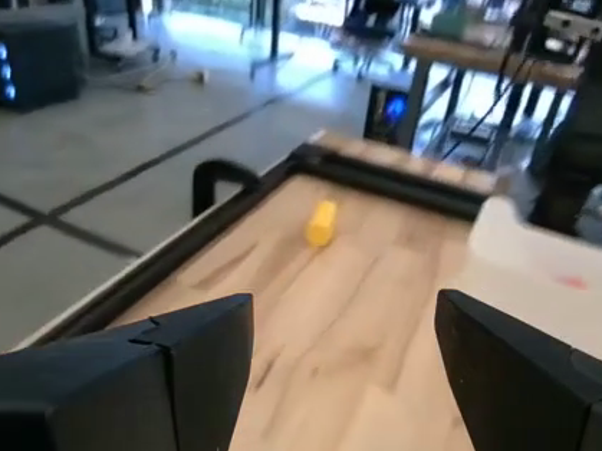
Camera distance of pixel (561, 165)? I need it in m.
0.55 m
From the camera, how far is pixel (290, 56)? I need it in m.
4.62 m
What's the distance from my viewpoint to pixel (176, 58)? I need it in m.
4.16 m
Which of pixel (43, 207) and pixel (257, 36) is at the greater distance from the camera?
pixel (257, 36)
